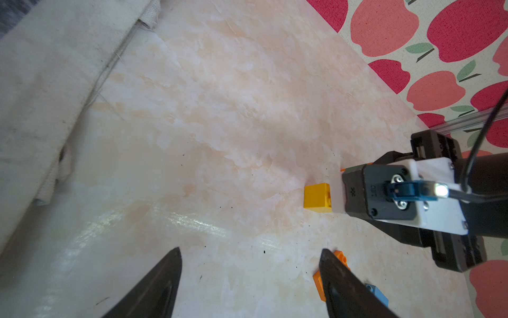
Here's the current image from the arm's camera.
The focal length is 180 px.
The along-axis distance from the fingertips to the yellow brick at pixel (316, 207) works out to 13.1 cm.
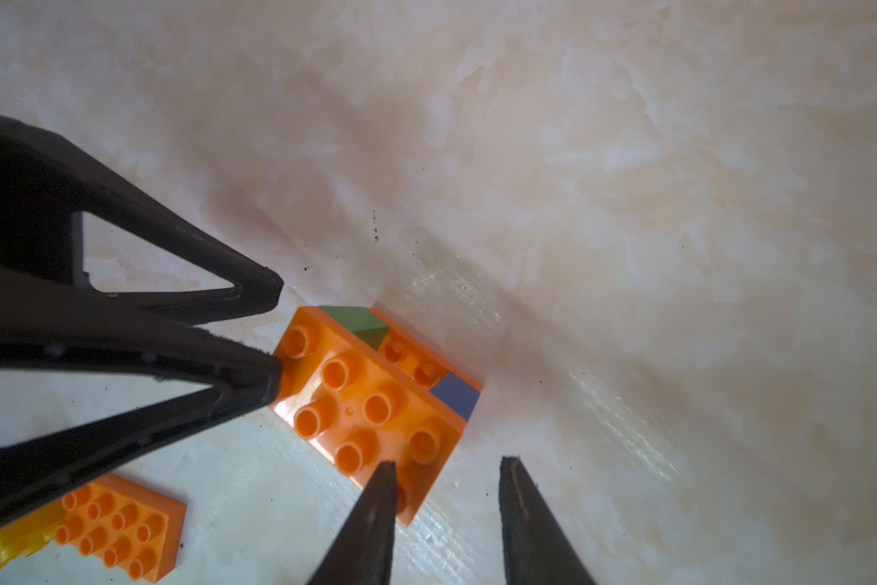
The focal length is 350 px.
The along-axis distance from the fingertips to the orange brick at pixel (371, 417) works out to 1.2 cm.
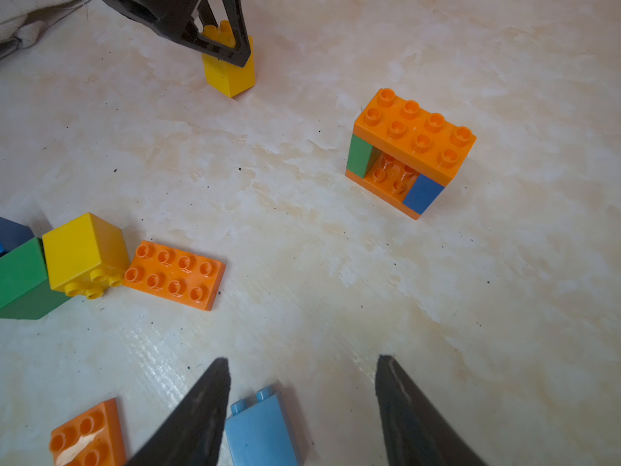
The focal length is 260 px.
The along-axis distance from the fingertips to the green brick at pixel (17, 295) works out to 6.0 cm.
